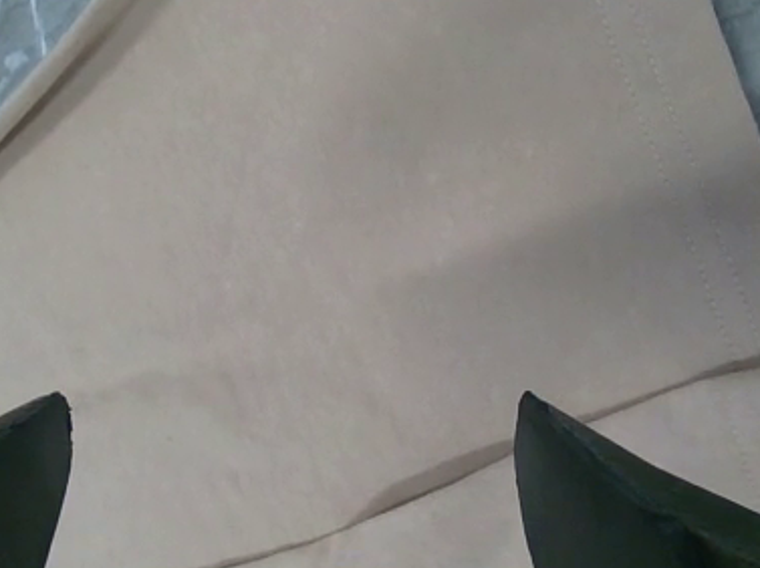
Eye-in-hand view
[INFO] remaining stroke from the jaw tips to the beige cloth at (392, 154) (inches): 3.6
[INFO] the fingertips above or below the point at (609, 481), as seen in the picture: above
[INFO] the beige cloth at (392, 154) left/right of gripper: right
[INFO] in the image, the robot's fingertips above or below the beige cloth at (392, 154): below
